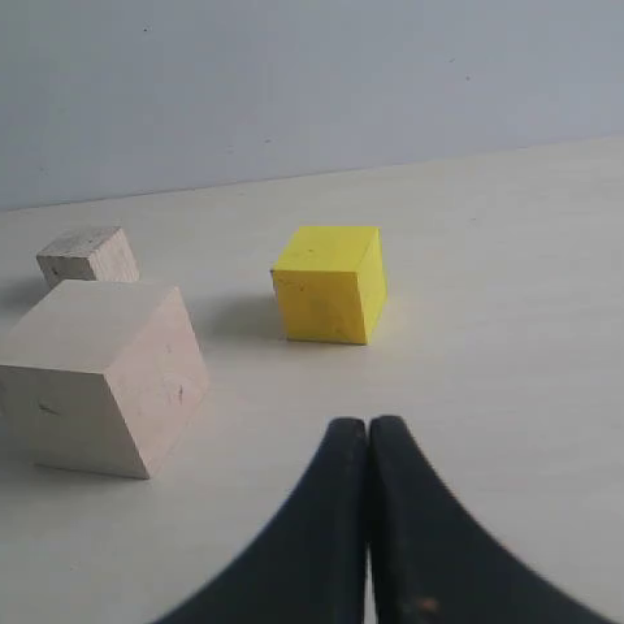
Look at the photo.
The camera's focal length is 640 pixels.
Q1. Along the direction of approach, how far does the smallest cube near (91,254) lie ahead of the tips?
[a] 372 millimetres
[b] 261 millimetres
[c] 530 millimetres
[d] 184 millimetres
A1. [a]

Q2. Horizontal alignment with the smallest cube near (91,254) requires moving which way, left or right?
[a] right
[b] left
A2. [b]

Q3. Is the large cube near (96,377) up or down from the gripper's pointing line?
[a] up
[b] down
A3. [b]

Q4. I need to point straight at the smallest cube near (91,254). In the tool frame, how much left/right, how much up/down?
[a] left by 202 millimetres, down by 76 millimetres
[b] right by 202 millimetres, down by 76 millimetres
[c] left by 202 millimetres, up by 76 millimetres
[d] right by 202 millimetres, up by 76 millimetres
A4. [a]

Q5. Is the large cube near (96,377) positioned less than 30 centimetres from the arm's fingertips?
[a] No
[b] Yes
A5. [b]

